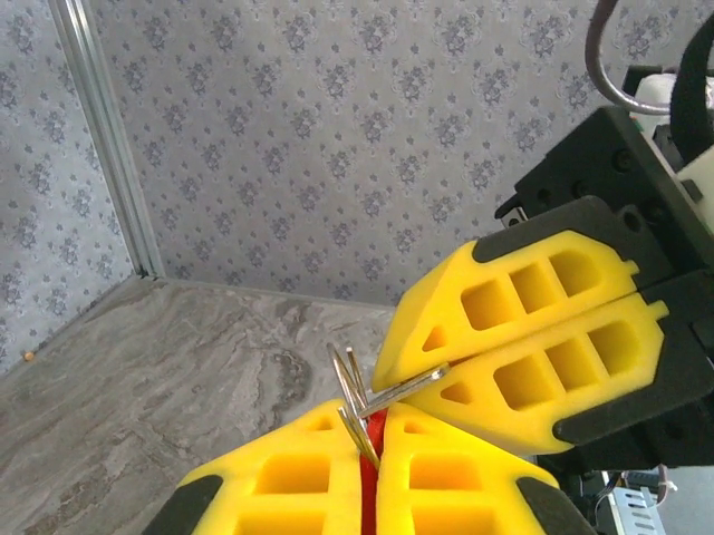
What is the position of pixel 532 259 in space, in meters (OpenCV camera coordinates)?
(0.040, -0.002, 0.104)

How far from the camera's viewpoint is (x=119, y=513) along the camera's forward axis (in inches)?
18.02

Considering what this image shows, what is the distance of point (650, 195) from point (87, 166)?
0.865m

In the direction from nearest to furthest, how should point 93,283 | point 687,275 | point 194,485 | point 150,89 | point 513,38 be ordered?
point 194,485 < point 687,275 < point 513,38 < point 150,89 < point 93,283

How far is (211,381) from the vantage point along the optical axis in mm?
617

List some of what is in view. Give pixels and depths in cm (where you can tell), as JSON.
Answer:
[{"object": "keyring", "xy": [348, 392]}, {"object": "silvery metal strip", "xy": [409, 385], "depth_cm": 9.6}]

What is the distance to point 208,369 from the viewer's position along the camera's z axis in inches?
25.15

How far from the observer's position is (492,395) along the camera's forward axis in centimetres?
9.6

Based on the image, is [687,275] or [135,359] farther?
[135,359]

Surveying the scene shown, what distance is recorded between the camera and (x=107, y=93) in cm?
73.8

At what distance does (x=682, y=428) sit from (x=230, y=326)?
0.676 meters

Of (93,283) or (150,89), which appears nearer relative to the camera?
(150,89)

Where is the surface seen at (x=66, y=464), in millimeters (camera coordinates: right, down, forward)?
(-347, 230, 507)

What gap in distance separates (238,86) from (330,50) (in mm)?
165

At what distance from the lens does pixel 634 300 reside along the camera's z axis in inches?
4.01

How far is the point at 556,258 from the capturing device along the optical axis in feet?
0.348

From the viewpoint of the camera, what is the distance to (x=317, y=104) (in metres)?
0.685

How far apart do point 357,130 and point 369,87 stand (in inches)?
2.69
